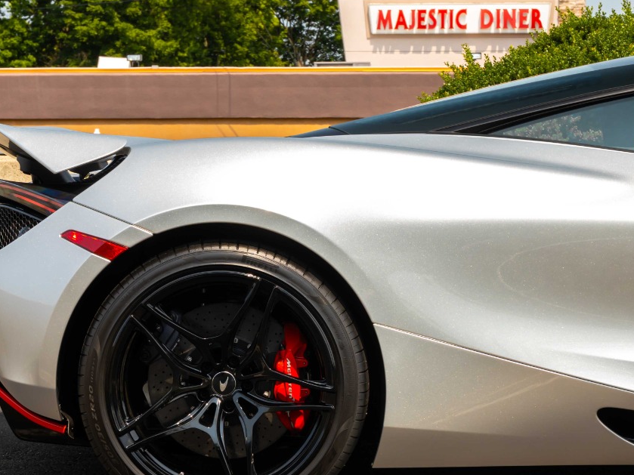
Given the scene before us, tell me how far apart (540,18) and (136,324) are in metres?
30.8

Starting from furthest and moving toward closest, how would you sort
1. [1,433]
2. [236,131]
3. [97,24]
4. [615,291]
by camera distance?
[97,24], [236,131], [1,433], [615,291]

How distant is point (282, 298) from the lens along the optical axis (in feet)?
11.2

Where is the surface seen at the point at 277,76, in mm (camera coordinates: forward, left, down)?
(33214, 1019, -4184)

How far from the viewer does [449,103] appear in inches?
150

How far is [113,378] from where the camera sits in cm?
346

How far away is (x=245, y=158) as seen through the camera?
3525mm

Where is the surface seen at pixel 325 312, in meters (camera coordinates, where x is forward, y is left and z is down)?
(3.41, -0.02, 0.20)

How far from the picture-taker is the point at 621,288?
134 inches

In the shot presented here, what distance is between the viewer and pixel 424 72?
106 ft

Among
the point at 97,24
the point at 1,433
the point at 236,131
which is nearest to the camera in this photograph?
the point at 1,433

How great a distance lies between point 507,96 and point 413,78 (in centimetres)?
2864

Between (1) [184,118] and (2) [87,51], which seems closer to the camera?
(1) [184,118]

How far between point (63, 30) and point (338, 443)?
199 ft

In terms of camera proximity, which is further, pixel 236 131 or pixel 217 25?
pixel 217 25

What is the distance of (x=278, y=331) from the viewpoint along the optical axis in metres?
3.53

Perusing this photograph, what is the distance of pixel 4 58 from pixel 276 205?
6063cm

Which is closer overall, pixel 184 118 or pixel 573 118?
pixel 573 118

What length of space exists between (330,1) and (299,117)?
4778cm

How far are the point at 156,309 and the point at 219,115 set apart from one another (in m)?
30.8

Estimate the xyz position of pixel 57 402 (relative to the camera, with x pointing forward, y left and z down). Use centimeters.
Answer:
(352, 72, 46)

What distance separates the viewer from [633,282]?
11.1ft

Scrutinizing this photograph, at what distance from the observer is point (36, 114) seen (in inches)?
1384
